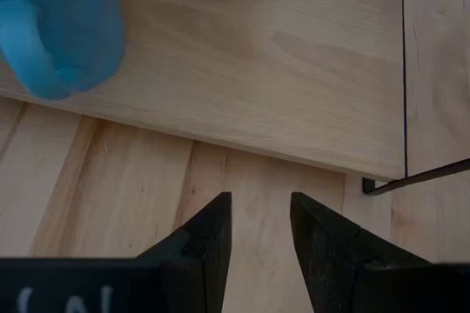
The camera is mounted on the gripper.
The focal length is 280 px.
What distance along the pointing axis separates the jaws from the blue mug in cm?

5

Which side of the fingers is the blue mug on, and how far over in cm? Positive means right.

-10

